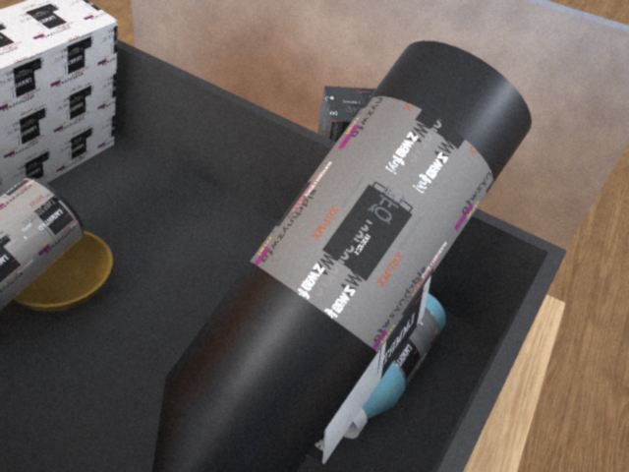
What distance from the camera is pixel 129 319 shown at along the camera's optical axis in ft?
1.71

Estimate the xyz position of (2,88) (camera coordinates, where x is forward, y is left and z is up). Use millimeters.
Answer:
(506, 265, 125)

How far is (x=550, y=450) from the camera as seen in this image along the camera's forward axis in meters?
1.38

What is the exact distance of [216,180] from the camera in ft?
2.15

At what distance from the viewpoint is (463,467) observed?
0.34m

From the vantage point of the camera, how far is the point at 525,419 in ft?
1.64

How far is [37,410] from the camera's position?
45.2 cm

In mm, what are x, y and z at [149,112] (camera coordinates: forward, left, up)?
(655, 181, 135)

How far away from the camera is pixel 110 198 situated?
0.63 metres

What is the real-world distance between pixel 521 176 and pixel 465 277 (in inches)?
15.05

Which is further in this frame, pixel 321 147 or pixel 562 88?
pixel 562 88

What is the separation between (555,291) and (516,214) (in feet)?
3.15

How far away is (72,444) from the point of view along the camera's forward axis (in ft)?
1.43

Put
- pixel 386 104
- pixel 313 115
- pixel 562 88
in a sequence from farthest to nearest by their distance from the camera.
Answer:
pixel 313 115
pixel 562 88
pixel 386 104

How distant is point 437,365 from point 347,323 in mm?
257

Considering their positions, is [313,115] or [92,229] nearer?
[92,229]

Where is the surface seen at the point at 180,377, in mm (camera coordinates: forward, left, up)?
(305, 69, -72)

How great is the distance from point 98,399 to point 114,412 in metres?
0.02

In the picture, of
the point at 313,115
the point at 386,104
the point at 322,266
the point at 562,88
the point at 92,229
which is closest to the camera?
the point at 322,266

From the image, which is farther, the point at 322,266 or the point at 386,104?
the point at 386,104

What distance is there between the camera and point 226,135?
23.89 inches

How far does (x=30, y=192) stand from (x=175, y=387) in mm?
253

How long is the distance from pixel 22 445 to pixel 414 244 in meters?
0.33
